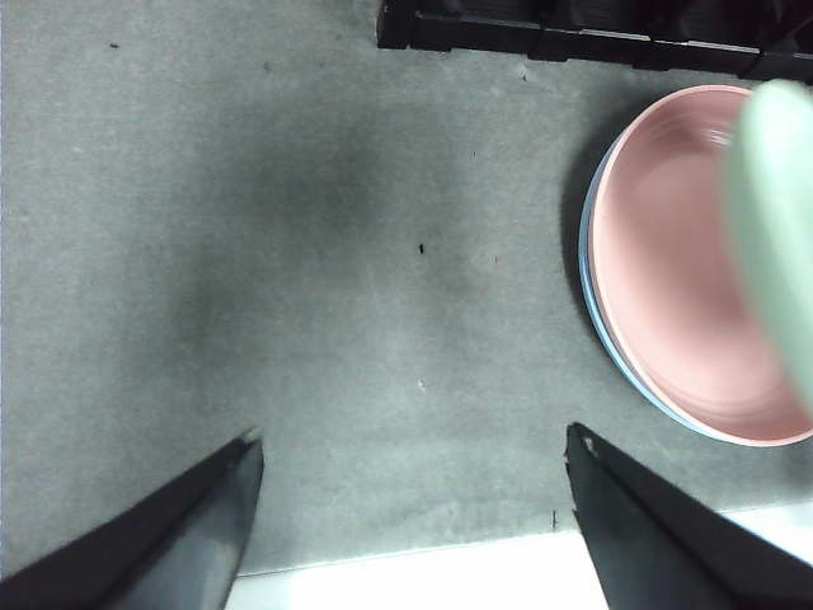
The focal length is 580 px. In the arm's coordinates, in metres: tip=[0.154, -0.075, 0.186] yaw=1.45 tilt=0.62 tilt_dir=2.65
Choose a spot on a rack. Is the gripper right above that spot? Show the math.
Rack: pixel (572, 31)
Spot straight below the gripper: (336, 437)
Offset right in the image ~ 0.124 m
Offset up in the image ~ 0.221 m
Image right, in the arm's axes = (cos(yaw), sin(yaw)) = (cos(1.45), sin(1.45)) = (0.121, 0.993)
Image up, in the arm's axes = (-sin(yaw), cos(yaw)) = (-0.993, 0.121)
Move = offset right * image right + offset up * image up = 0.124 * (0.121, 0.993) + 0.221 * (-0.993, 0.121) = (-0.204, 0.150) m
Goal = tip + move = (0.154, -0.075) + (-0.204, 0.150) = (-0.050, 0.075) m
Distance to move = sqrt((-0.204)**2 + 0.150**2) = 0.253 m
Lined up (within 0.02 m)? 0.253 >= 0.02, so no
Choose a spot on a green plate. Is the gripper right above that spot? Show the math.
Green plate: pixel (776, 216)
Spot straight below the gripper: (336, 437)
Offset right in the image ~ 0.162 m
Offset up in the image ~ 0.085 m
Image right, in the arm's axes = (cos(yaw), sin(yaw)) = (cos(1.45), sin(1.45)) = (0.121, 0.993)
Image up, in the arm's axes = (-sin(yaw), cos(yaw)) = (-0.993, 0.121)
Move = offset right * image right + offset up * image up = 0.162 * (0.121, 0.993) + 0.085 * (-0.993, 0.121) = (-0.065, 0.171) m
Goal = tip + move = (0.154, -0.075) + (-0.065, 0.171) = (0.089, 0.096) m
Distance to move = sqrt((-0.065)**2 + 0.171**2) = 0.183 m
Lined up (within 0.02 m)? 0.183 >= 0.02, so no
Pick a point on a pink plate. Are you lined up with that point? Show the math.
Pink plate: pixel (672, 278)
Spot straight below the gripper: (336, 437)
Offset right in the image ~ 0.191 m
Offset up in the image ~ 0.088 m
Image right, in the arm's axes = (cos(yaw), sin(yaw)) = (cos(1.45), sin(1.45)) = (0.121, 0.993)
Image up, in the arm's axes = (-sin(yaw), cos(yaw)) = (-0.993, 0.121)
Move = offset right * image right + offset up * image up = 0.191 * (0.121, 0.993) + 0.088 * (-0.993, 0.121) = (-0.064, 0.200) m
Goal = tip + move = (0.154, -0.075) + (-0.064, 0.200) = (0.090, 0.125) m
Distance to move = sqrt((-0.064)**2 + 0.200**2) = 0.210 m
Lined up (within 0.02 m)? 0.210 >= 0.02, so no
